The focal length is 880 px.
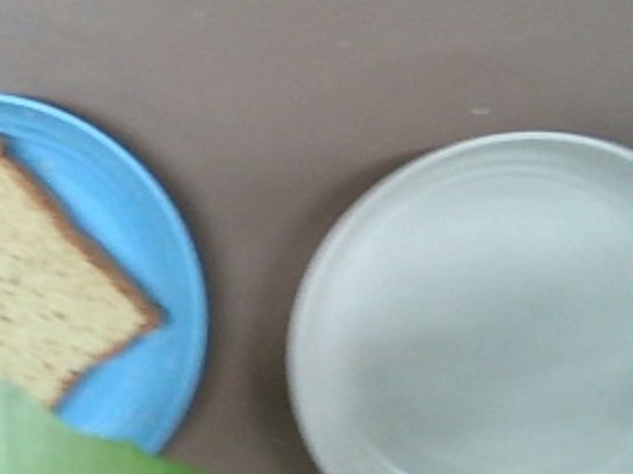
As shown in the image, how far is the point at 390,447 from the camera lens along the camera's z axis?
0.425 meters

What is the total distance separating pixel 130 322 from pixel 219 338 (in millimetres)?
47

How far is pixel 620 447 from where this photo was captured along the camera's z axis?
434 mm

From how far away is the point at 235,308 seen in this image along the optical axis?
41.2 cm

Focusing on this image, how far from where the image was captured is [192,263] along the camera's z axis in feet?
1.238

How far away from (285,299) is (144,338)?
6.8 cm

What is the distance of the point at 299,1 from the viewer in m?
0.386

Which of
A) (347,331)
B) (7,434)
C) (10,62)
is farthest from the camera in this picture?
(347,331)

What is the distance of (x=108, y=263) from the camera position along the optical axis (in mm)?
386

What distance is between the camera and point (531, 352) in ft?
1.396

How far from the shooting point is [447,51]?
397 millimetres

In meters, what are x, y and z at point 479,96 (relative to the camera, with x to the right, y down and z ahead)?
(0.069, -0.062, 0.403)

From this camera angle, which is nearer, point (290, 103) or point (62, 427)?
point (62, 427)

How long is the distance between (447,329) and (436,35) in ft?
0.433

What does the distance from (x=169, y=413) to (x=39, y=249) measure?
9.4cm

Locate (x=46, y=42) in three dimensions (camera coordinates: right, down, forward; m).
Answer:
(-0.120, -0.087, 0.379)

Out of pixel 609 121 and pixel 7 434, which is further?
pixel 609 121

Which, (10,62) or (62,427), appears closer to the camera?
(62,427)

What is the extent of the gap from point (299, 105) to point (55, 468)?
0.279m

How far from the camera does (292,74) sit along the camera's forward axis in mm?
392

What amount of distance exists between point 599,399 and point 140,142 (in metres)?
0.242

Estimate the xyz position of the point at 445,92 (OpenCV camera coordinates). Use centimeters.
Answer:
(5.5, -6.4, 40.1)

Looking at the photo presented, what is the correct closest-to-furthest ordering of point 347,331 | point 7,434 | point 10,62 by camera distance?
1. point 7,434
2. point 10,62
3. point 347,331
